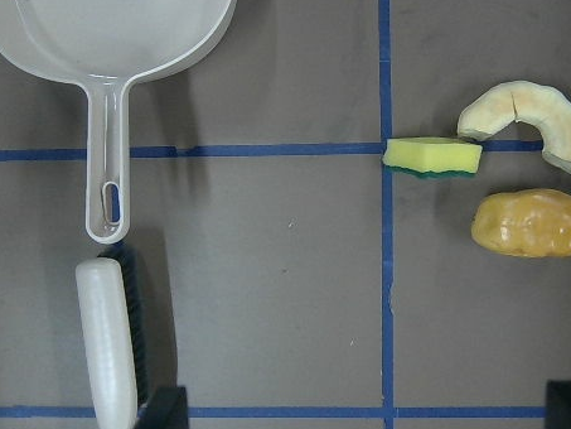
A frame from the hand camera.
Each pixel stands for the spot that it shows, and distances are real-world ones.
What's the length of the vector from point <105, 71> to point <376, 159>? 10.0 inches.
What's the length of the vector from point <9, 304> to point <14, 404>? 3.7 inches.
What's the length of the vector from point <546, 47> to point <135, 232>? 15.9 inches.
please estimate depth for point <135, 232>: 21.5 inches.
